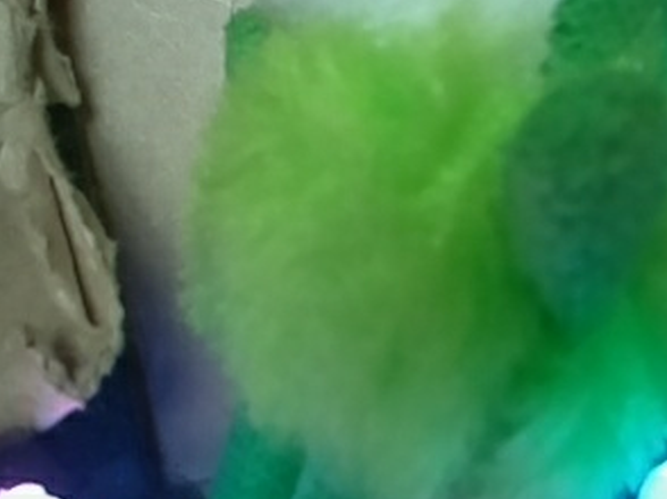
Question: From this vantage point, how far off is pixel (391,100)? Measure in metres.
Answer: 0.048

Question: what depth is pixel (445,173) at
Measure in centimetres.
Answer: 4.7

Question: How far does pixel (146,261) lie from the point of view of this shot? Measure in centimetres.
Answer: 7.9

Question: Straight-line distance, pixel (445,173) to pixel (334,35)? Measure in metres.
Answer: 0.013

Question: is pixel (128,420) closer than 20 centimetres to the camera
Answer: yep

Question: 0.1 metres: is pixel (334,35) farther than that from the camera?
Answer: nope

